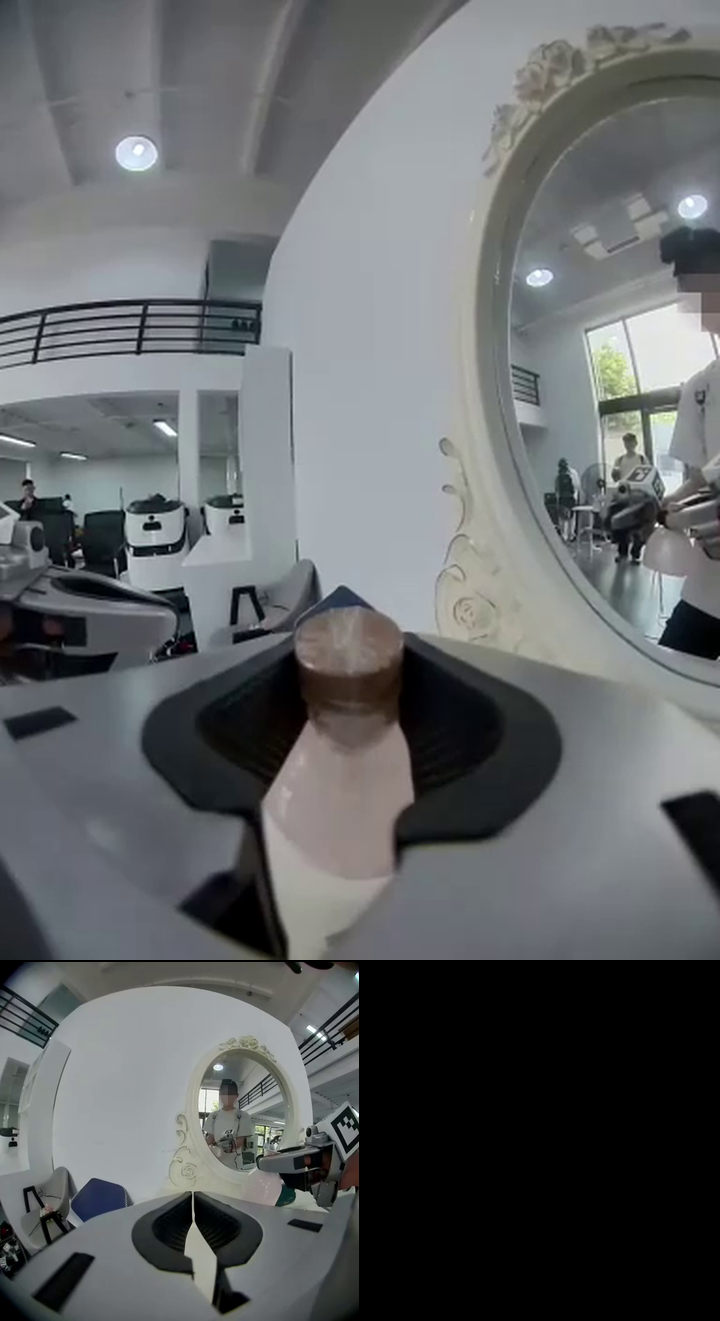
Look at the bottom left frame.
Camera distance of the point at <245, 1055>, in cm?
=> 36.7
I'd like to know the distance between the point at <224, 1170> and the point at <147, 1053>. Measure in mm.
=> 655
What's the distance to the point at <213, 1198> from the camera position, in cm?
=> 8.5
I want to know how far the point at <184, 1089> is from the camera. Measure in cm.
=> 40.9
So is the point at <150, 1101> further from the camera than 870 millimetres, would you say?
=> No.
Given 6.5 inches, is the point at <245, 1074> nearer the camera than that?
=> No.
